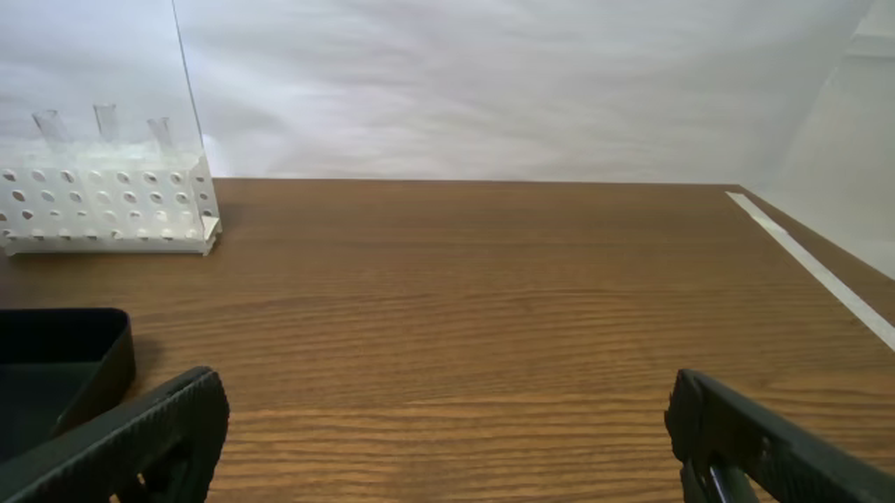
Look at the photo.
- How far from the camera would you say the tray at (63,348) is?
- 30.6cm
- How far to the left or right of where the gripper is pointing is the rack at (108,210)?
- 32.4cm to the left
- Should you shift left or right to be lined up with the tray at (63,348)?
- left
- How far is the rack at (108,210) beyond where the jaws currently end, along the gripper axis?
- 27.4cm
